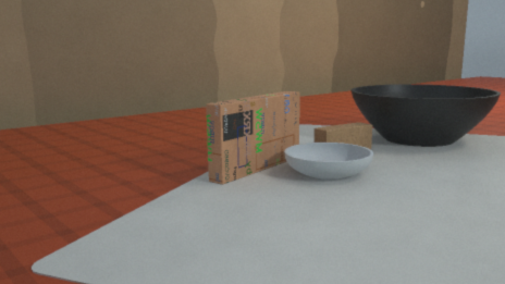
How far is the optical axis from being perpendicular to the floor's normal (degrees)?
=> 12
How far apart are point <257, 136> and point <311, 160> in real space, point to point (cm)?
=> 6.4
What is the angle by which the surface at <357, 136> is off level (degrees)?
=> 90
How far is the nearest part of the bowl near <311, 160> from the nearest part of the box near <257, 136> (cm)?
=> 1.5
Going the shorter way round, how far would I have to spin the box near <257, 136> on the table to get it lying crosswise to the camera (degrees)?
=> 52
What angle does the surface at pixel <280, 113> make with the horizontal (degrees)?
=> 90
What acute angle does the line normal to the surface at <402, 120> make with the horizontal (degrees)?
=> 36
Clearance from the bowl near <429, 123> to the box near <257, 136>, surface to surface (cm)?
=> 9.7
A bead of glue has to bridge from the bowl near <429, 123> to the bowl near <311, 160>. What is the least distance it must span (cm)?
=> 8.6
